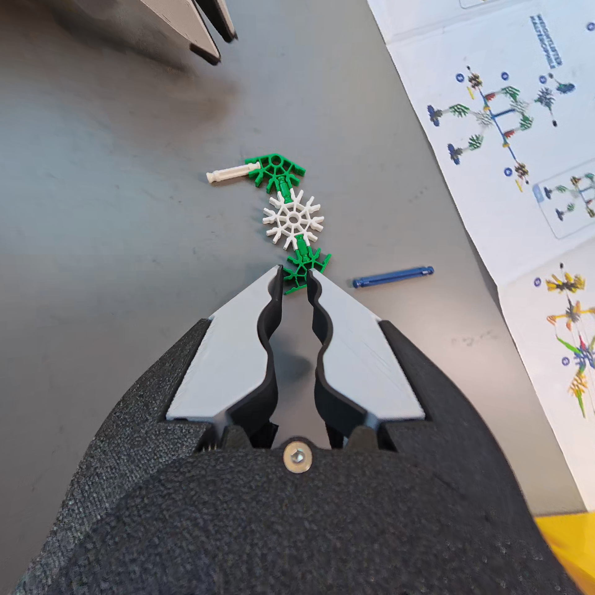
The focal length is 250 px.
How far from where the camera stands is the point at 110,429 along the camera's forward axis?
0.060 metres

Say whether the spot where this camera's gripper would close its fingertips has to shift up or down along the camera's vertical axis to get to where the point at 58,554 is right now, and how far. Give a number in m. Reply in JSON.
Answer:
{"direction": "down", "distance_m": 0.058}

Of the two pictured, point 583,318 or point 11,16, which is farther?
point 583,318

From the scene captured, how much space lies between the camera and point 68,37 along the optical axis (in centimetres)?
14.8

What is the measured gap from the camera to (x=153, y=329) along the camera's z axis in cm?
14.6

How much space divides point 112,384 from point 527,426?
0.272 m

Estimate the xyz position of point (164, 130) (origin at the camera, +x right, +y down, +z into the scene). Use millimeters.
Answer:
(-81, -102, 153)

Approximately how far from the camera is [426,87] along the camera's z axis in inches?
7.06

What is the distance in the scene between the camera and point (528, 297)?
181 mm

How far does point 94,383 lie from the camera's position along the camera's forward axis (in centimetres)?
14.0

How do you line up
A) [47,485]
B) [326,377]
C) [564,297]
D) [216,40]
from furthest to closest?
[564,297]
[216,40]
[47,485]
[326,377]

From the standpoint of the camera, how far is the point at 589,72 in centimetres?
19.6

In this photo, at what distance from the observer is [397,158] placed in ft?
0.570

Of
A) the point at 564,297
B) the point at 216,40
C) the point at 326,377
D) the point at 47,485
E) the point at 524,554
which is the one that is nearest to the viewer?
the point at 524,554

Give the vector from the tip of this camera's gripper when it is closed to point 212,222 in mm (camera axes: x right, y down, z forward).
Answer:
(-52, -32, 2)

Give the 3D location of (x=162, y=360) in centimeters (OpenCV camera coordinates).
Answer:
(-4.3, 2.0, 7.9)

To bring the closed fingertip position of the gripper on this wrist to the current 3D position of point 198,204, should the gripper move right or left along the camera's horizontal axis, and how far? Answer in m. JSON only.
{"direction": "left", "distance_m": 0.061}

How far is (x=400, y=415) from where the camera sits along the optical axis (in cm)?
6.4

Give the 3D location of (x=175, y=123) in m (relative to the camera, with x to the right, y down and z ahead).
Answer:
(-0.075, -0.107, 0.154)

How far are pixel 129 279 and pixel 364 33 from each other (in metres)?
0.228

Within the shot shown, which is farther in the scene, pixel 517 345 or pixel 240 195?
pixel 517 345

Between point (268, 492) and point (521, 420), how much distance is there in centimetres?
21.4

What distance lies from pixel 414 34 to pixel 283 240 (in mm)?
180

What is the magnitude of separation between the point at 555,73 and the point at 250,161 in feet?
0.816

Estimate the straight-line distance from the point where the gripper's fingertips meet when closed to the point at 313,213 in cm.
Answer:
4.3

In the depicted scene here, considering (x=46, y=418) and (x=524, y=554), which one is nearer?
(x=524, y=554)

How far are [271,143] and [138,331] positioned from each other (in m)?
0.142
